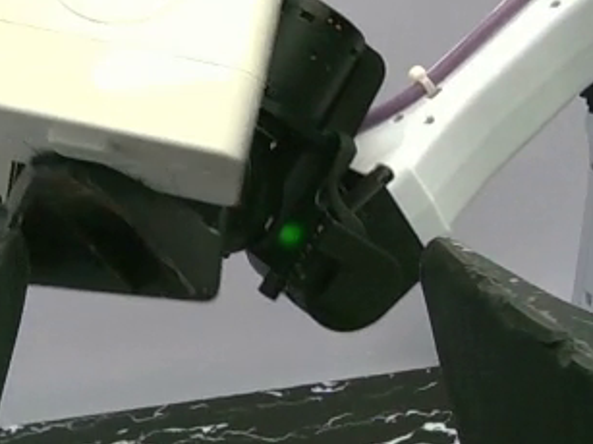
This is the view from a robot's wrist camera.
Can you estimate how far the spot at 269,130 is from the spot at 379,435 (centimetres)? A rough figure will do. approximately 50 centimetres
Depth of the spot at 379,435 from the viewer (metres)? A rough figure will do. approximately 0.75 metres
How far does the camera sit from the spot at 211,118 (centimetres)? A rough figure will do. approximately 13 centimetres
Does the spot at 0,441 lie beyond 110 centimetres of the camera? no
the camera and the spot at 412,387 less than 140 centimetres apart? yes
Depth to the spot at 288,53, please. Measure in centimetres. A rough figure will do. approximately 31 centimetres
